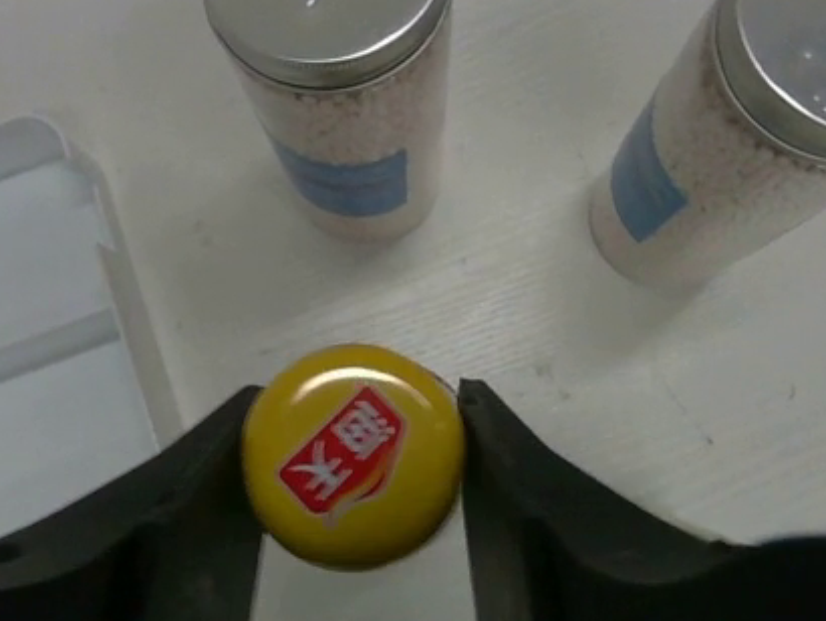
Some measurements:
Question: How far is the yellow-capped bottle from where the picture was taken? Give it in cm. Return JSON.
Answer: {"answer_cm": 11.6}

Question: How wide do my fingers need to spread to hold the yellow-capped bottle? Give it in cm. Return JSON.
Answer: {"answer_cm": 3.3}

